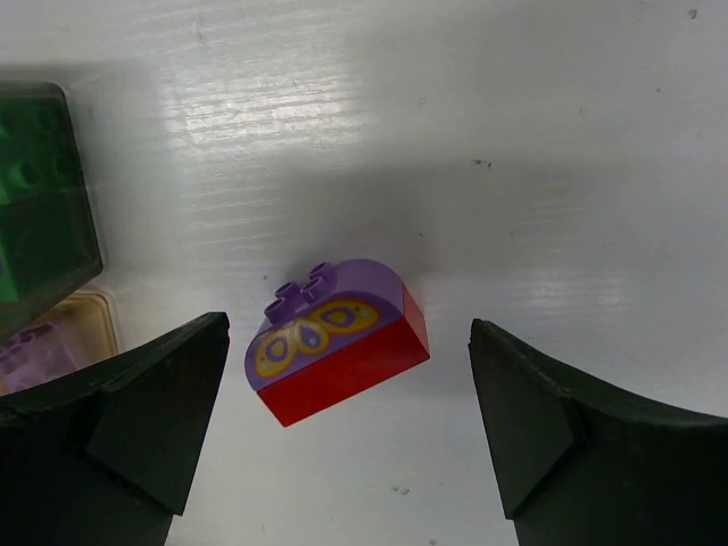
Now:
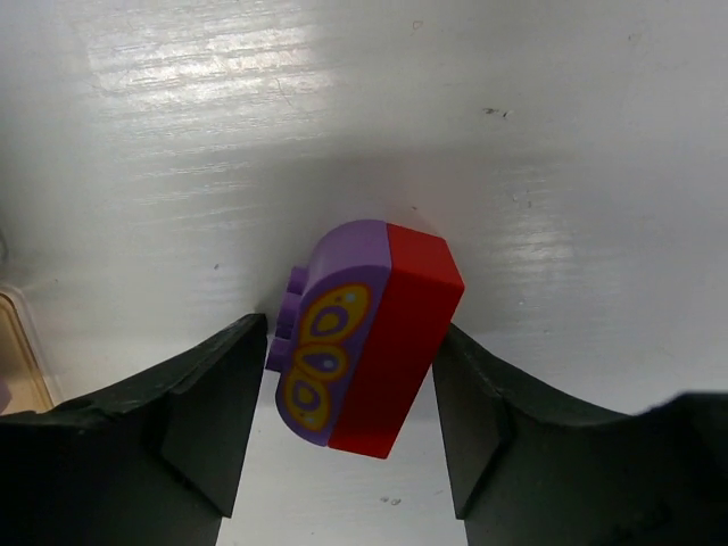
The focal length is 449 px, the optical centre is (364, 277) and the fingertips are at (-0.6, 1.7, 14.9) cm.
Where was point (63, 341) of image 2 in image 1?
[139, 335]
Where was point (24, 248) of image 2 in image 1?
[120, 260]
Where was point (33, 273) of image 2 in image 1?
[124, 280]
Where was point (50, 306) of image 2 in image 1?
[133, 306]
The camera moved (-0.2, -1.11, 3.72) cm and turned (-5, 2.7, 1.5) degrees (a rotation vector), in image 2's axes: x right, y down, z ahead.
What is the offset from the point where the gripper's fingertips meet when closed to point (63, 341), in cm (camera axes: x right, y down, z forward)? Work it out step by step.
In image 1: (139, 335)
Lens distortion: small
Without the rotation = (139, 335) rotated by (5, -2.7, -1.5) degrees = (115, 303)
Disparity in x = 115 - 63 = 52 px
Pixels from centre = 115 - 364 = -249 px
Depth = (focal length * move right - pixels from centre * move ahead) / disparity = (449 * (-0.2) - (-249) * 3.72) / 52 = (-89.8 - (-926.28)) / 52 = 836.48 / 52 = 16.1 cm
Right of the camera: about -11.0 cm
Down from the camera: about 2.4 cm
From the fingertips = (right, down, depth) - fingertips = (-11.0, 2.4, 16.1) - (-0.6, 1.7, 14.9) = (-10.4, 0.7, 1.2) cm
Between the fingers? no
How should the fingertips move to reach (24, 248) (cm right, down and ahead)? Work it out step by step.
In image 1: (120, 260)
Lens distortion: small
Without the rotation = (120, 260) rotated by (5, -2.7, -1.5) degrees = (89, 226)
Disparity in x = 89 - 24 = 65 px
Pixels from centre = 89 - 364 = -275 px
Depth = (focal length * move right - pixels from centre * move ahead) / disparity = (449 * (-0.2) - (-275) * 3.72) / 65 = (-89.8 - (-1023)) / 65 = 933.2 / 65 = 14.4 cm
Right of the camera: about -11.1 cm
Down from the camera: about -0.9 cm
From the fingertips = (right, down, depth) - fingertips = (-11.1, -0.9, 14.4) - (-0.6, 1.7, 14.9) = (-10.5, -2.6, -0.5) cm
Between the fingers? no
